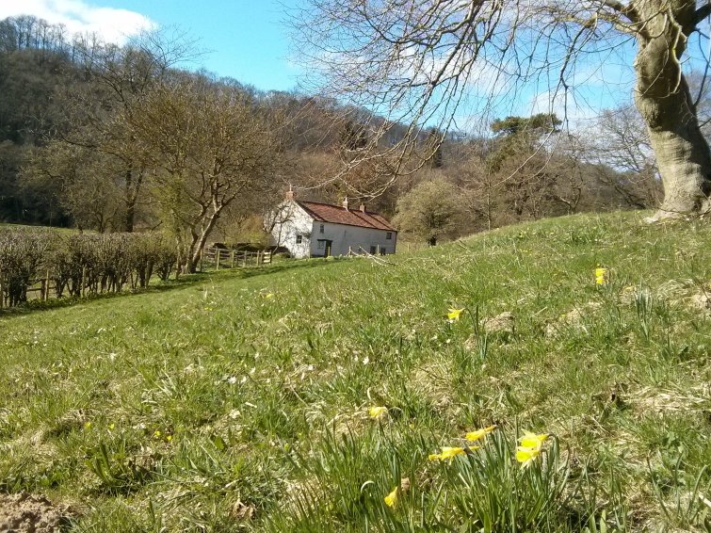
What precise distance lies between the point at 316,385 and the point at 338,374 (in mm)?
148

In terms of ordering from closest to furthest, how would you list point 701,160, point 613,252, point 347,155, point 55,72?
1. point 613,252
2. point 347,155
3. point 701,160
4. point 55,72

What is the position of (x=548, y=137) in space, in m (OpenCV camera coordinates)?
(2.12, -1.42, 5.26)

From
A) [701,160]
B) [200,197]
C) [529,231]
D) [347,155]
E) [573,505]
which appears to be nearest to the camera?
[573,505]

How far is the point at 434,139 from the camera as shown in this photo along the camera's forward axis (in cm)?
607

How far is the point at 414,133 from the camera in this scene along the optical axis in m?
5.90

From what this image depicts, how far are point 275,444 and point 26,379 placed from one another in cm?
377

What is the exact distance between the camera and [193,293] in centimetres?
1817

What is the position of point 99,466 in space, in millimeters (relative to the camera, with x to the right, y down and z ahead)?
(-1326, 1035, 2465)

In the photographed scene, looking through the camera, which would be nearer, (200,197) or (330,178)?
(330,178)

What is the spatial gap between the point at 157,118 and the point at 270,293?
83.8 feet

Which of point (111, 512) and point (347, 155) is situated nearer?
point (111, 512)

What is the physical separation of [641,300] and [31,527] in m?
3.21

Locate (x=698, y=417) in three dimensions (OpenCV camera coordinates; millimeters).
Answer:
(1282, 565, 1789)

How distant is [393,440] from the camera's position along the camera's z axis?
1.84m

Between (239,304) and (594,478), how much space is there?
19.9ft

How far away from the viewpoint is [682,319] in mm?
2770

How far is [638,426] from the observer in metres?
1.82

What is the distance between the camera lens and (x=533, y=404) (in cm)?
225

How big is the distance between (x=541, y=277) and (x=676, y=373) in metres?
2.43

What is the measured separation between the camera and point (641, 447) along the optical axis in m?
1.72

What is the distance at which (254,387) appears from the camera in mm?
3172

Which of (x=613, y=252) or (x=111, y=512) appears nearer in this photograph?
(x=111, y=512)
